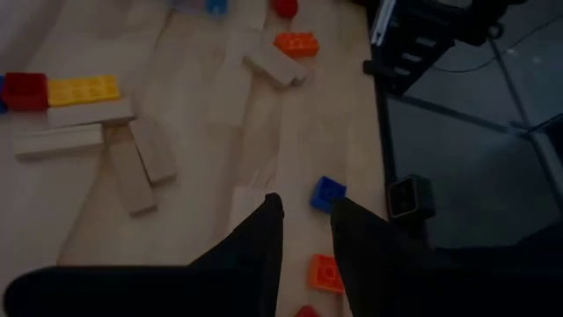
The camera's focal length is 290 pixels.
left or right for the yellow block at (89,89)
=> left
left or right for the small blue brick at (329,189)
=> right
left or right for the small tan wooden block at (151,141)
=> left
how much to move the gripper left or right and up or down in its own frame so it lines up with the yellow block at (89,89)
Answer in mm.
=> left by 219 millimeters, up by 24 millimeters
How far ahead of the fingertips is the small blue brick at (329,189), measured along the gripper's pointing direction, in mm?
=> 199 millimeters
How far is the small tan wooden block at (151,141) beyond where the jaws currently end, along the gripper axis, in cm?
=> 19.4 centimeters
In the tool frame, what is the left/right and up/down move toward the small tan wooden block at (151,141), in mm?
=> left by 151 millimeters, down by 28 millimeters
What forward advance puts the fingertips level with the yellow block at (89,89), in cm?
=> 21.3 centimeters
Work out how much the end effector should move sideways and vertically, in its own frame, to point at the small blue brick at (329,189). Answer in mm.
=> right by 42 millimeters, down by 87 millimeters
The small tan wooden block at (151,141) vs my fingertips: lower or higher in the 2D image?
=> higher
